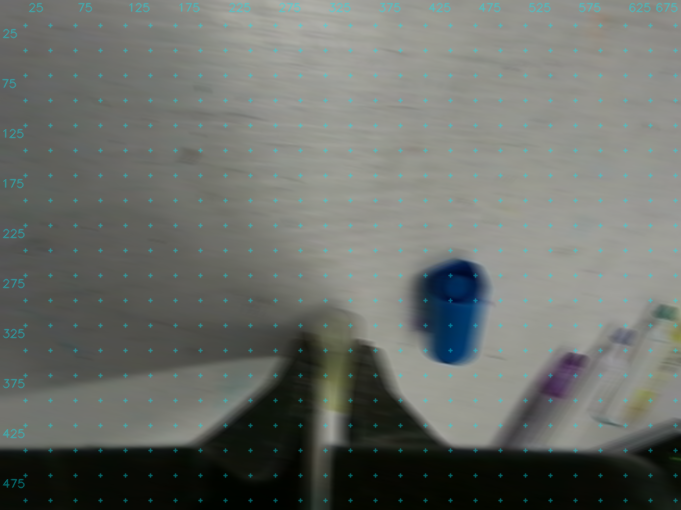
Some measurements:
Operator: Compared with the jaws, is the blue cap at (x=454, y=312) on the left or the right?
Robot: right
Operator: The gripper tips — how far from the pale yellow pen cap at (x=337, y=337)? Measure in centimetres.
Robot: 1.2 cm
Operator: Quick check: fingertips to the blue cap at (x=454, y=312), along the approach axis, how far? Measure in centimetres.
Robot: 0.8 cm
